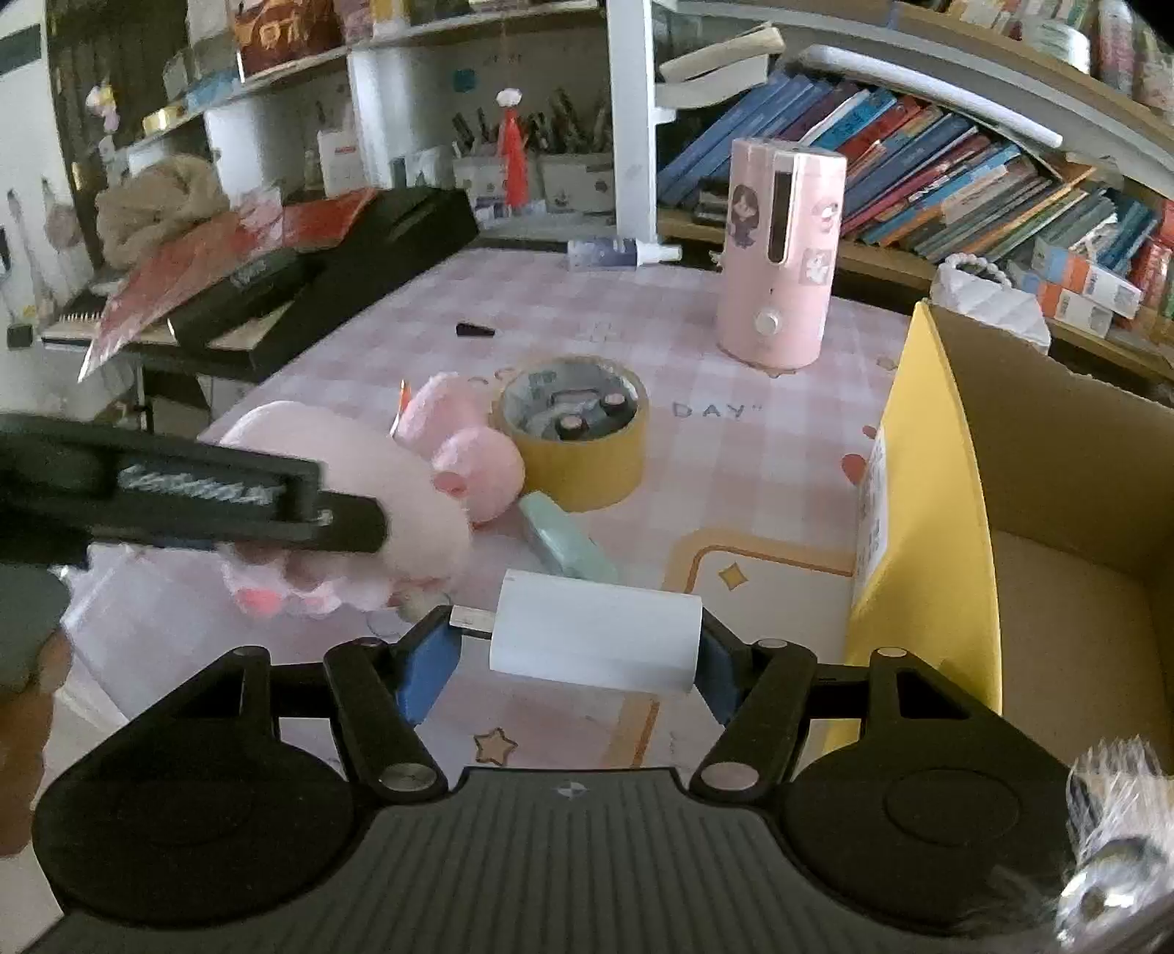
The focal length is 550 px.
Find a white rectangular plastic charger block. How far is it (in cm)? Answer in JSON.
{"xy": [596, 638], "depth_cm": 10.8}
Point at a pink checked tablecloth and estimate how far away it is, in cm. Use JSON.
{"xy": [734, 456], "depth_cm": 30.9}
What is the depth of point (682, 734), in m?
0.19
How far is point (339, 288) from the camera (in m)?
0.48
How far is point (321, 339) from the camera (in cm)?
46.6
